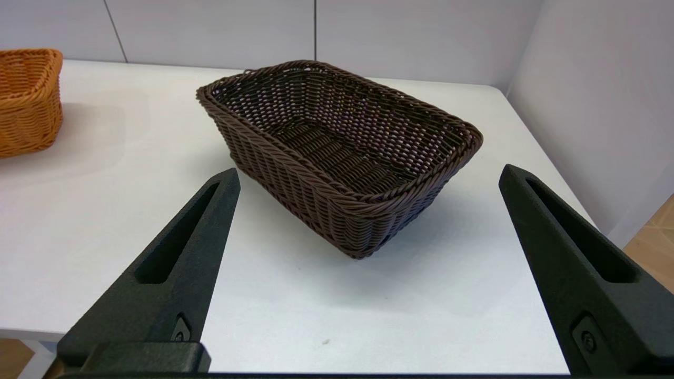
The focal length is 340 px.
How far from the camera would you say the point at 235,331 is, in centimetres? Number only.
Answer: 29.8
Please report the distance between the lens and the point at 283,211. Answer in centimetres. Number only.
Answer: 41.7
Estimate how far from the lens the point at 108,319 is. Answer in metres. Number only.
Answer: 0.068
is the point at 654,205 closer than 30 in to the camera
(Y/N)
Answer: Y
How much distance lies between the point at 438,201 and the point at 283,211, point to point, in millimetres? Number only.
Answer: 208
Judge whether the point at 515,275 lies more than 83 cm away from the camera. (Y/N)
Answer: N
